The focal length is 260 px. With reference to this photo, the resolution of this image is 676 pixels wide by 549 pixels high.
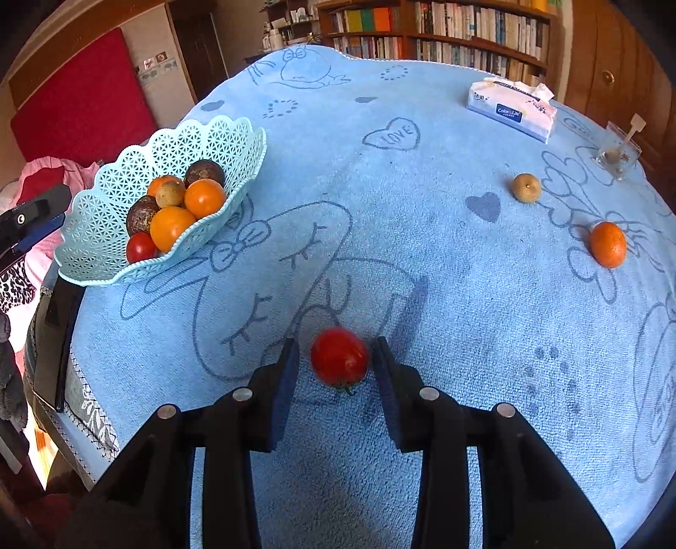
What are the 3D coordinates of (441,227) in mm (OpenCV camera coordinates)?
(74, -35, 168)

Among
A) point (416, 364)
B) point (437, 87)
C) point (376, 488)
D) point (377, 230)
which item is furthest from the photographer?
point (437, 87)

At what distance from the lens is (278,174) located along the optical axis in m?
0.225

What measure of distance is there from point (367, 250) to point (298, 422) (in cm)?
10.9

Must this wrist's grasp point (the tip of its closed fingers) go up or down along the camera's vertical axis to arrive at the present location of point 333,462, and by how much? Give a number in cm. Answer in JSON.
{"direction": "down", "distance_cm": 4.7}

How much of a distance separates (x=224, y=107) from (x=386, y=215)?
0.972 ft

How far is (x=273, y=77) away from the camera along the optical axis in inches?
13.56

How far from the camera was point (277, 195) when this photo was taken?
20.6 cm

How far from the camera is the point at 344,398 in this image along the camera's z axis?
0.114 meters

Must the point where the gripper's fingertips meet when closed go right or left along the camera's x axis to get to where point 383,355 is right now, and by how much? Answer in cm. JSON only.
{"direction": "right", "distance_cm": 1.9}

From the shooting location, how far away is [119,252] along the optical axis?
18.1 cm

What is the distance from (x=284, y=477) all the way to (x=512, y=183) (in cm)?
26.2

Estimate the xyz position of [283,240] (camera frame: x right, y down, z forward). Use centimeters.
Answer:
(-3.6, -2.6, 17.5)

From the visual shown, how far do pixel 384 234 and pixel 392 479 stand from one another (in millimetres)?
145

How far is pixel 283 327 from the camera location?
138 millimetres

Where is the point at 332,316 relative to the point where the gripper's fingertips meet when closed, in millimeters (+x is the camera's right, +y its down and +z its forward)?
(-3, -16, 10)

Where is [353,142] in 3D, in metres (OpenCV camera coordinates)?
(0.018, -0.140, 0.242)

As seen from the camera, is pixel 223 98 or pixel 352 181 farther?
pixel 223 98

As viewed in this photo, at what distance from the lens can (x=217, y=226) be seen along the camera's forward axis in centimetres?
15.3

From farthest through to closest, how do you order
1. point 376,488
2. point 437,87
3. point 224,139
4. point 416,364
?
1. point 437,87
2. point 224,139
3. point 416,364
4. point 376,488

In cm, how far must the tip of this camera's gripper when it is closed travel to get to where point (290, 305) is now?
3.7

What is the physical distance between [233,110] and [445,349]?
1.236 feet

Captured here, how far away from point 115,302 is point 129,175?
0.151m

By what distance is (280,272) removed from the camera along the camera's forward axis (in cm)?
15.9

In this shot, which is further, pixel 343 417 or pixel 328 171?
pixel 328 171

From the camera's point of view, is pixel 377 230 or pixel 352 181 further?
pixel 352 181

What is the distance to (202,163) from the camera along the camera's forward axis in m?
0.207
